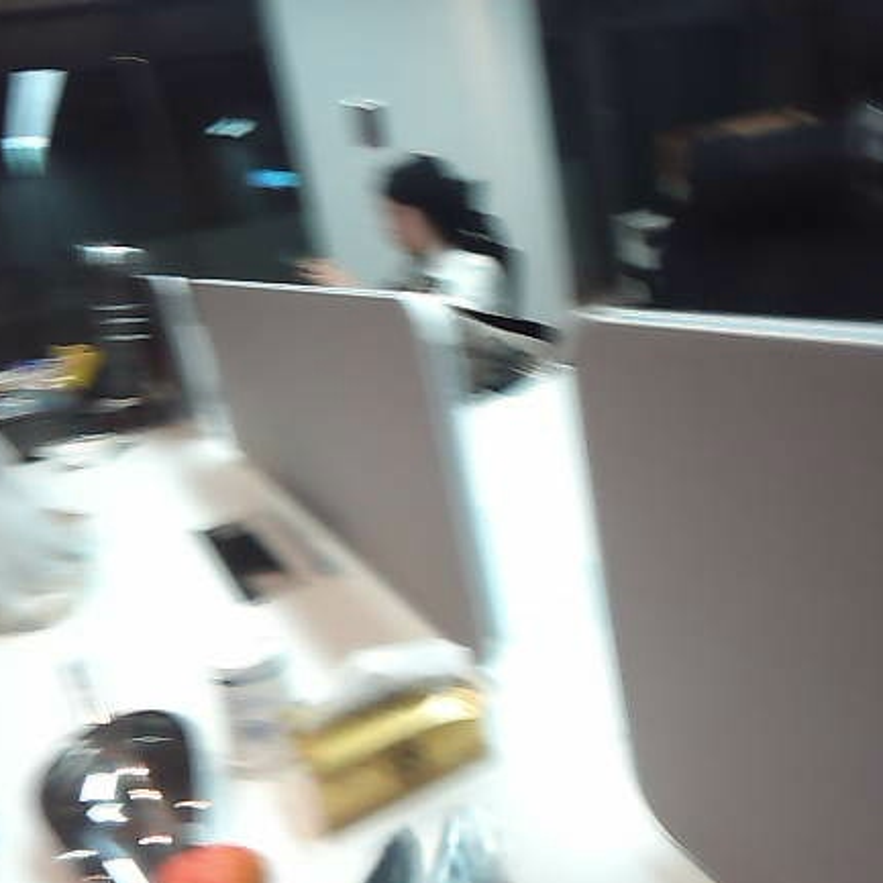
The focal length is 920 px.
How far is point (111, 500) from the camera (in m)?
1.663
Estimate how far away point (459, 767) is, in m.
0.684
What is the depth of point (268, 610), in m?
1.068
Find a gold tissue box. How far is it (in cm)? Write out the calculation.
Pixel: (392, 745)
Opposite edges: (315, 780), (482, 714)
Apparent size = sqrt((482 - 315)^2 + (780 - 714)^2) = 180 px
Physical size ≈ 12.5 cm
Distance = focal length * physical size / apparent size = 920 * 12.5 / 180 = 63.9 cm
